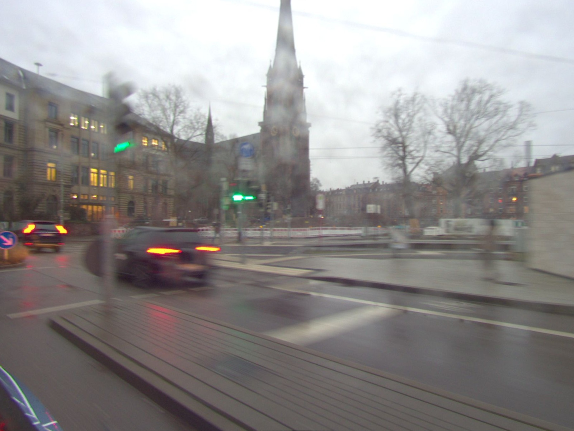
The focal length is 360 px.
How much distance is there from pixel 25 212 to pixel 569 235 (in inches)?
2108

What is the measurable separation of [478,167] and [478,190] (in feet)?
19.9

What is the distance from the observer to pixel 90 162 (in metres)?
59.8

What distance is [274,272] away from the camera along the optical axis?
11622 mm

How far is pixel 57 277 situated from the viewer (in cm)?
1042

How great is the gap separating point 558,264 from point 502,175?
38719mm

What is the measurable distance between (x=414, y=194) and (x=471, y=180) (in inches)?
348

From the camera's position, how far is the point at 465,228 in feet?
109

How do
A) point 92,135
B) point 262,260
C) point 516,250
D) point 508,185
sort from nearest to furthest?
point 262,260
point 516,250
point 508,185
point 92,135

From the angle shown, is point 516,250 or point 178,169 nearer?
point 516,250

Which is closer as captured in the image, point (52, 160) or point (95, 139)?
point (52, 160)

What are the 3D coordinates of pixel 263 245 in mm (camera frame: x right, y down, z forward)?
(-1613, 2111, 25792)

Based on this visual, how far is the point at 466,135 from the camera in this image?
1855 inches

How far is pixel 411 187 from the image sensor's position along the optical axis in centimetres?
4950

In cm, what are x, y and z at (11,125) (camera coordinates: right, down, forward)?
(-3691, -1178, 4996)

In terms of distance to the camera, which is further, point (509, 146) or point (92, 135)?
point (92, 135)

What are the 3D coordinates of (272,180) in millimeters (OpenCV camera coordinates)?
(-2373, -5781, 61511)

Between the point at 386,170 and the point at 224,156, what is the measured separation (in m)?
23.5

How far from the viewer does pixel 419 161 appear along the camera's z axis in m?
51.1

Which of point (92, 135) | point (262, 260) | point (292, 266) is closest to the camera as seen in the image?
point (292, 266)

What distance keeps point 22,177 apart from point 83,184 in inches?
585

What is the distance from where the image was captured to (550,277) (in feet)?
31.4

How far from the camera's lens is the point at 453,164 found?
156ft
